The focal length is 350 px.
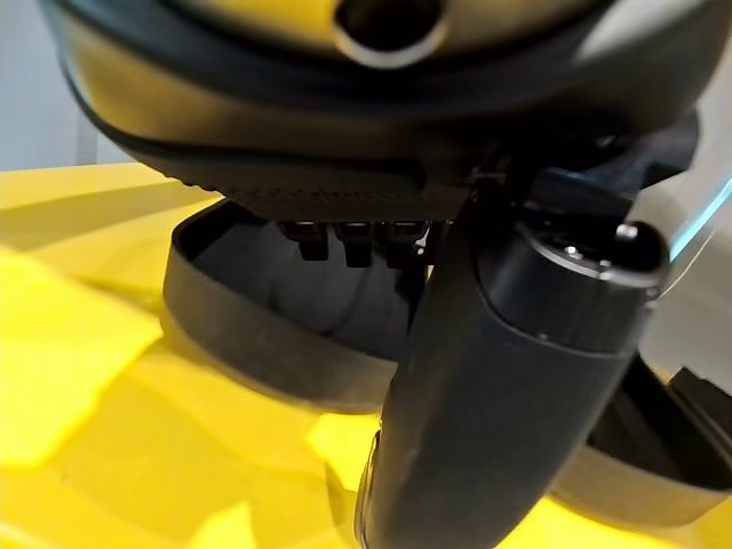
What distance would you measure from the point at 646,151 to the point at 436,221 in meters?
0.049

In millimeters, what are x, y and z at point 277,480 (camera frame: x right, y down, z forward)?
(-40, 75, 134)

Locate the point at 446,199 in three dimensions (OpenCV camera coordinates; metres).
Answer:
(0.014, -0.019, 0.072)

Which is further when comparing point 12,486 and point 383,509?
point 12,486

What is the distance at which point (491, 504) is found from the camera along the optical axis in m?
0.068

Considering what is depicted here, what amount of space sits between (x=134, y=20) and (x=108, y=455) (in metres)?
0.146

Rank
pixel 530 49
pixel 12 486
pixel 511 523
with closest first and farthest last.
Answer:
pixel 530 49 → pixel 511 523 → pixel 12 486

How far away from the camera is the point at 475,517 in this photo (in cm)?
7.0

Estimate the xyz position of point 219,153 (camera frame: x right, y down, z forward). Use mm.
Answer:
(-28, -23, 59)

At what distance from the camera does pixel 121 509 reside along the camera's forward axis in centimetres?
11.6

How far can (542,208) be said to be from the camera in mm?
54

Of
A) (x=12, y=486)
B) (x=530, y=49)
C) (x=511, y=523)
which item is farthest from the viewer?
(x=12, y=486)

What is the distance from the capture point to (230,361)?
168 millimetres

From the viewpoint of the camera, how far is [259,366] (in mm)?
160

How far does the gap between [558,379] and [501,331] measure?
0.012 metres

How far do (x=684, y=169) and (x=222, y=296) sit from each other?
155 mm

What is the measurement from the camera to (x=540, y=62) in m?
0.044

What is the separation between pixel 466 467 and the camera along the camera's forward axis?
0.065 metres

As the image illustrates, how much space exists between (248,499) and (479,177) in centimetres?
13.5

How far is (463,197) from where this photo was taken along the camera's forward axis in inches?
2.74

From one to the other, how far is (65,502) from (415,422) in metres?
0.129

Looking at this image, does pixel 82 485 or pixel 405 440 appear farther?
pixel 82 485
